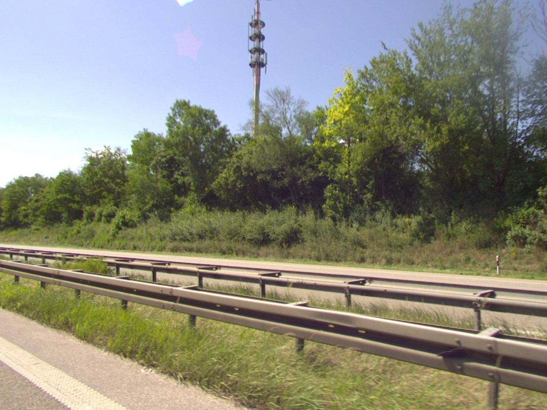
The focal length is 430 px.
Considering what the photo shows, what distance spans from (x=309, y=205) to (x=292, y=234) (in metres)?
4.57

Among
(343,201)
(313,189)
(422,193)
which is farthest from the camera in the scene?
(313,189)

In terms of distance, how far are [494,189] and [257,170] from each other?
20567 mm

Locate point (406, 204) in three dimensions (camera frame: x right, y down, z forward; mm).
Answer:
(10678, -61, 34085)

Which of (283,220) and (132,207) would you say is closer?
(283,220)

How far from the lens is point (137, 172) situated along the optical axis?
57681 millimetres

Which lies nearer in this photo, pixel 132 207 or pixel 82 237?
pixel 132 207

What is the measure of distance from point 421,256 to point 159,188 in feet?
126

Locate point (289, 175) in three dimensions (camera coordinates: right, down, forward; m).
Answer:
(1.54, -2.57, 39.52)

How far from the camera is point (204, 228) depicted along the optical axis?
4502 cm

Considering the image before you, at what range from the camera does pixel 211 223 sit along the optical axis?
44054 mm

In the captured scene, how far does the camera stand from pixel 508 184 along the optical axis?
94.6 ft

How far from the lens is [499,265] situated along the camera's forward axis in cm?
2302

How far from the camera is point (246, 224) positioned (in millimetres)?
42077

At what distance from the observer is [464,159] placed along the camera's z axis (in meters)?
28.1

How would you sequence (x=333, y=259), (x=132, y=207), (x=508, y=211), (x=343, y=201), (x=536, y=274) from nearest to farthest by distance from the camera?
1. (x=536, y=274)
2. (x=508, y=211)
3. (x=333, y=259)
4. (x=343, y=201)
5. (x=132, y=207)

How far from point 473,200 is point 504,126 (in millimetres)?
5342

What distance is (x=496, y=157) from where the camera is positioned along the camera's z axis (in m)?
27.8

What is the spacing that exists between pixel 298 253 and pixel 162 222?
89.0 feet

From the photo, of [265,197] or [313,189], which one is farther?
[265,197]

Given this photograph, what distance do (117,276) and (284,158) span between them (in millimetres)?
27560

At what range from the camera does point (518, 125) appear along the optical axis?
30.9 meters

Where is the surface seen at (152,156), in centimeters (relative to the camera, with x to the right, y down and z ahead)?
(-1672, -659, 6188)
